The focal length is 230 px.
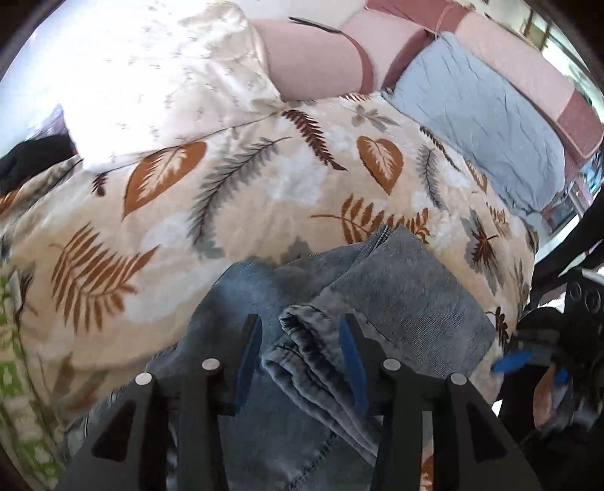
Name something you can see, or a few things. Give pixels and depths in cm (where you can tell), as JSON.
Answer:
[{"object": "leaf-patterned blanket", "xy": [245, 196], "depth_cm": 27.5}, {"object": "black garment", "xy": [34, 159]}, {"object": "blue-grey denim pants", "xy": [396, 295]}, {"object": "cream pillow", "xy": [170, 76]}, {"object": "blue pillow", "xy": [483, 110]}]

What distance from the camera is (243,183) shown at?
0.935ft

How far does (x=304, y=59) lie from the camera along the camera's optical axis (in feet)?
1.327

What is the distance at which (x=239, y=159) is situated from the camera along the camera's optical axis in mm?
309

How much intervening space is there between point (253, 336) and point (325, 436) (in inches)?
4.56

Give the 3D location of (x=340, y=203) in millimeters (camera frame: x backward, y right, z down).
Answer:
(-299, 57, -73)

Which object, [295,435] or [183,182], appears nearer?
[295,435]

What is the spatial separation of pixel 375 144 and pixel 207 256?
0.381 meters

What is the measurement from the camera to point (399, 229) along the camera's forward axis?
0.260m

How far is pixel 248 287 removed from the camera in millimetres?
179

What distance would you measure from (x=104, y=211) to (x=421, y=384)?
360mm

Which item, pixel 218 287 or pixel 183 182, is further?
pixel 183 182

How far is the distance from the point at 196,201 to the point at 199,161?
0.082m

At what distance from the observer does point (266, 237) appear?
251 mm

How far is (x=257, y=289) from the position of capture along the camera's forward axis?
0.178 metres

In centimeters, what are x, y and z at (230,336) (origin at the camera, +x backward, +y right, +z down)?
(-15.7, -4.9, 5.7)

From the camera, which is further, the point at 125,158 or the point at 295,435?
the point at 125,158

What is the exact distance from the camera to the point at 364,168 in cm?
35.0
